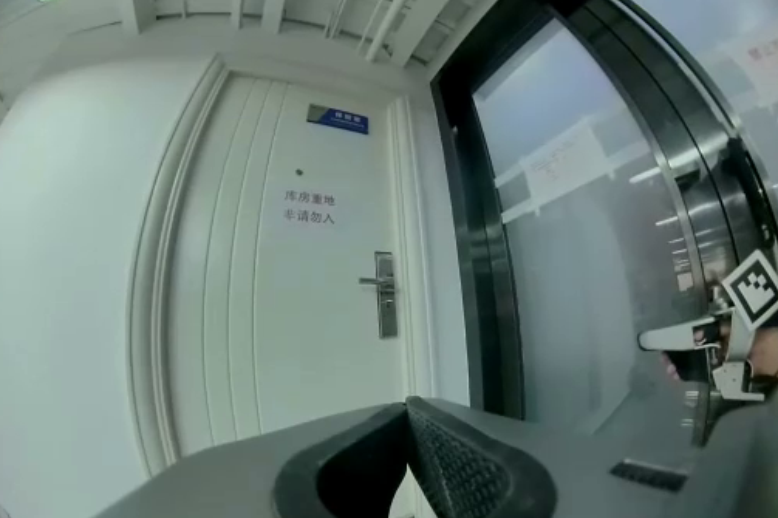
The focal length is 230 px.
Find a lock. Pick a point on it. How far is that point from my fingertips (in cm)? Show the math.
Where the fingertips would meet: at (419, 397), depth ≈ 11.0 cm
Lock: at (384, 294), depth ≈ 88.2 cm
Forward = object depth − fingertip depth = 88.2 − 11.0 = 77.2 cm
Right of the fingertips ≈ -8.2 cm
Down from the fingertips ≈ -3.8 cm
Distance = √(forward² + right² + down²) = √(77.2² + (-8.2)² + (-3.8)²) = 77.7 cm
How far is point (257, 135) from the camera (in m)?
0.743
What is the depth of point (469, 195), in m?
1.099
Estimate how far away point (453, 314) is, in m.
0.997
